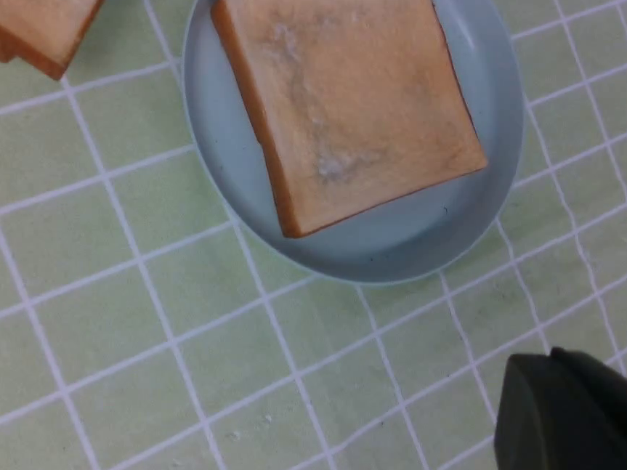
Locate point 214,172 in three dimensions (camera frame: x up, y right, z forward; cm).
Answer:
(2.9, -4.6, 30.3)

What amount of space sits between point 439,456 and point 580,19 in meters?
0.279

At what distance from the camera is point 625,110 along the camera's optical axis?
0.425 m

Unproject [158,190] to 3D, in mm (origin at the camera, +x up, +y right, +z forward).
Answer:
(20, -72, 300)

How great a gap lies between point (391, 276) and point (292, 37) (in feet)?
0.412

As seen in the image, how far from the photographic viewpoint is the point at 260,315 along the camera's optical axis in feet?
1.028

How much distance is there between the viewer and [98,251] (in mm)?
287

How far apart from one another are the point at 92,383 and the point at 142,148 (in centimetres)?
10.7

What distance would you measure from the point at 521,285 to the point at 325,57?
17.1 centimetres

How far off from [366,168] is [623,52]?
21.7 cm

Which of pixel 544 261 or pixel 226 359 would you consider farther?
pixel 544 261

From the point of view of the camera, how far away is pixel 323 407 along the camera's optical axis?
32.1cm

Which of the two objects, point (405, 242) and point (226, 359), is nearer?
point (226, 359)

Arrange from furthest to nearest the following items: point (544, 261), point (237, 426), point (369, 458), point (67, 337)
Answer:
point (544, 261)
point (369, 458)
point (237, 426)
point (67, 337)

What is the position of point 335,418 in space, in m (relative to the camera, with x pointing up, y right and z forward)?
(-0.090, 0.011, 0.323)

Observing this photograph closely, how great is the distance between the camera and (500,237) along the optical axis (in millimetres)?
376

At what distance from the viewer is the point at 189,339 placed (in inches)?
11.75

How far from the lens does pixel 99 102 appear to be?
0.294 m

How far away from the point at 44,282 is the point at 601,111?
338 mm

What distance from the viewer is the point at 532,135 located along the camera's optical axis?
392 mm

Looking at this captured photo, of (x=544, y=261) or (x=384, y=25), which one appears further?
(x=544, y=261)

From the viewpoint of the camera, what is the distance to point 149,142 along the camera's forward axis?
0.987ft

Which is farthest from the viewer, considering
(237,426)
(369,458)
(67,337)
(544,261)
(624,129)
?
(624,129)
